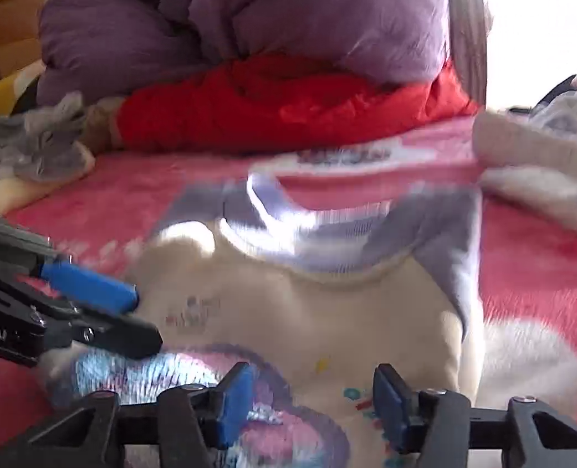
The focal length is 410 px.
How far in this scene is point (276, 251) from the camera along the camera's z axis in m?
0.223

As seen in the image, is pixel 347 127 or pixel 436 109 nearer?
pixel 347 127

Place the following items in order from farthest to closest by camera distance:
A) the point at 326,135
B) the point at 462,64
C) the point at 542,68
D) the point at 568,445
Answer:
1. the point at 542,68
2. the point at 462,64
3. the point at 326,135
4. the point at 568,445

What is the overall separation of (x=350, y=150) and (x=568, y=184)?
1.069 ft

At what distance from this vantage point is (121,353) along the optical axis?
163mm

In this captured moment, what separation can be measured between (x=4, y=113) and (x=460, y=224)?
1.139 m

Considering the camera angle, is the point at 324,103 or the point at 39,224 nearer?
the point at 39,224

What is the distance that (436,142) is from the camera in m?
0.584

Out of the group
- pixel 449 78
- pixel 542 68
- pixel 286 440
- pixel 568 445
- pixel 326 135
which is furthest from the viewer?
pixel 542 68

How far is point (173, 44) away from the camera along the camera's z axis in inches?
28.59

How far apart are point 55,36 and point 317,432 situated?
844 millimetres

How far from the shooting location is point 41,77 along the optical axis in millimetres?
749

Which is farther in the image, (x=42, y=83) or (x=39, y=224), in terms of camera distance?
(x=42, y=83)

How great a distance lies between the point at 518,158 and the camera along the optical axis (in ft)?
1.263

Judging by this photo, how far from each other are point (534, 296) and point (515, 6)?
3.312 meters

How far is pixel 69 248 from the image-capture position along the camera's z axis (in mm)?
352

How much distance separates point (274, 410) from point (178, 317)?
87 millimetres

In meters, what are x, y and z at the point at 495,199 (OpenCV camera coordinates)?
(0.182, -0.034, 0.332)

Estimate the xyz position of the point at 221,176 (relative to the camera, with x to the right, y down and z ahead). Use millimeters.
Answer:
(-80, -69, 484)

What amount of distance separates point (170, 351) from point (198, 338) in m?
0.015

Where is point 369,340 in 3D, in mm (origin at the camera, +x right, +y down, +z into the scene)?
(33, 43, 160)

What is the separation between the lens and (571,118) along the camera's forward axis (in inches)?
18.32

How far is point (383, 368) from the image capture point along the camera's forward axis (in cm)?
12.7
